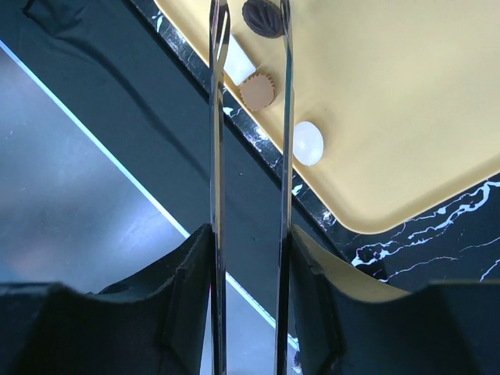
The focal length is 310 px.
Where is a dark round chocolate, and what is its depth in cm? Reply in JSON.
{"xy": [261, 13], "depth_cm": 22.7}
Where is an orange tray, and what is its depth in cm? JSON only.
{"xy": [396, 80], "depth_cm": 24.0}
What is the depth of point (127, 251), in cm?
38.1
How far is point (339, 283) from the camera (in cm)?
7.6
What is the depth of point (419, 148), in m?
0.259
